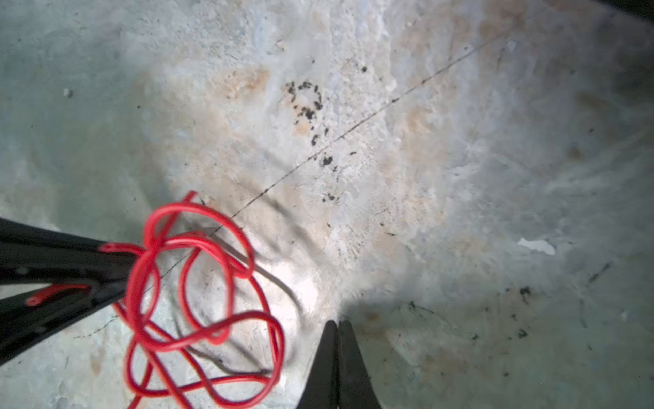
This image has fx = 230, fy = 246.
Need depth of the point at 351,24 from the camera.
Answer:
Its depth is about 0.102 meters.
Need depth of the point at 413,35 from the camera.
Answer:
Its depth is about 0.095 meters.
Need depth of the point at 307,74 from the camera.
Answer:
Its depth is about 0.107 meters.
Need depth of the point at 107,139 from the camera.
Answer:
Its depth is about 0.139 meters.
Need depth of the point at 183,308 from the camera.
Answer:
Its depth is about 0.119 meters.
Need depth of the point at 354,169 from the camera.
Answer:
Its depth is about 0.100 meters.
